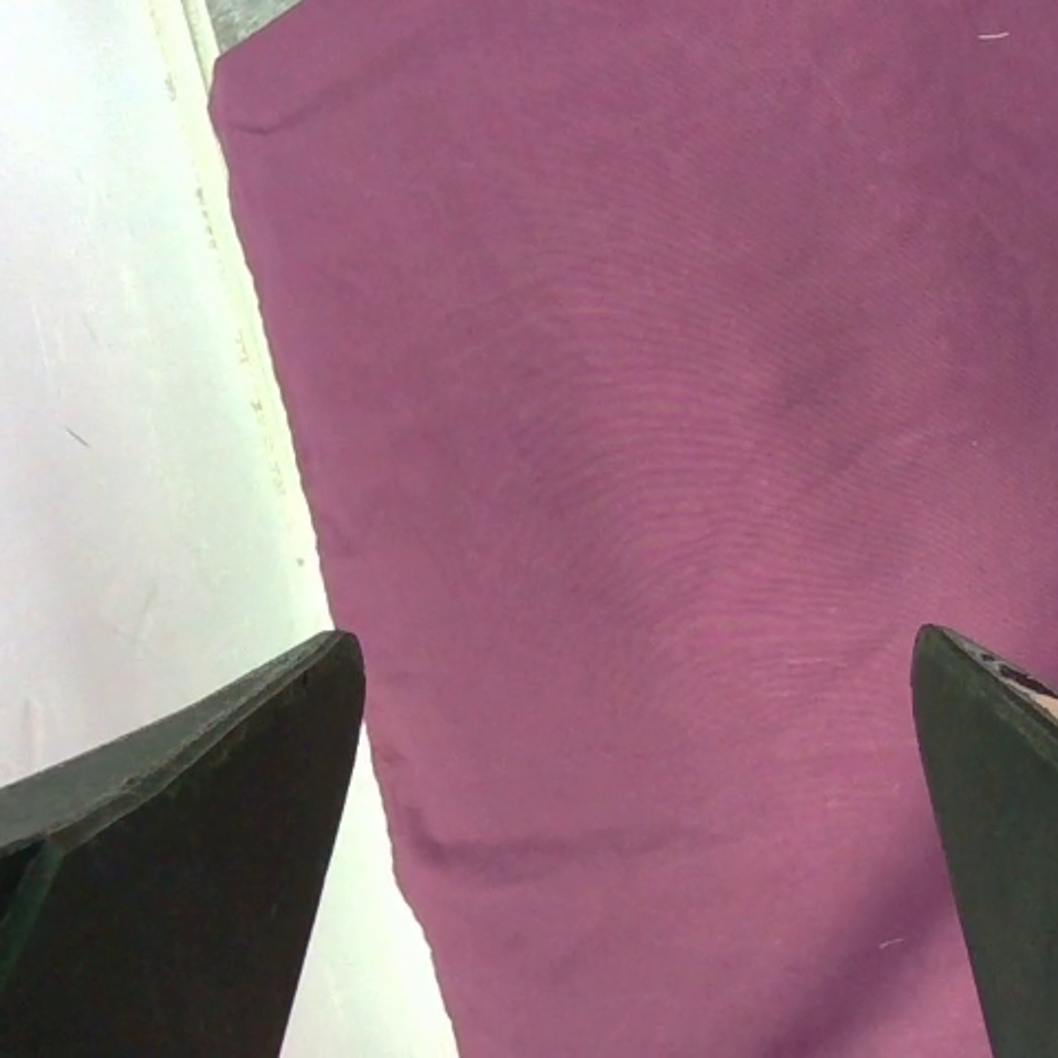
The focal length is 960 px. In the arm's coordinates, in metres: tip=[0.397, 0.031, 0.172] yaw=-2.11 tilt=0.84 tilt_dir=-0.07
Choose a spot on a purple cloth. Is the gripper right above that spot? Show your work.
Purple cloth: at (834, 320)
Where the gripper would land: (871, 521)
Offset right in the picture ~ -0.012 m
Offset up in the picture ~ 0.059 m
Picture right, in the arm's axes = (cos(yaw), sin(yaw)) = (cos(-2.11), sin(-2.11)) = (-0.513, -0.858)
Picture up, in the arm's axes = (-sin(yaw), cos(yaw)) = (0.858, -0.513)
Move = offset right * picture right + offset up * picture up = -0.012 * (-0.513, -0.858) + 0.059 * (0.858, -0.513) = (0.057, -0.020) m
Target = tip + move = (0.397, 0.031) + (0.057, -0.020) = (0.454, 0.011) m
Distance to move = sqrt(0.057**2 + (-0.020)**2) = 0.060 m
Lined up (within 0.02 m)? 0.060 >= 0.02, so no
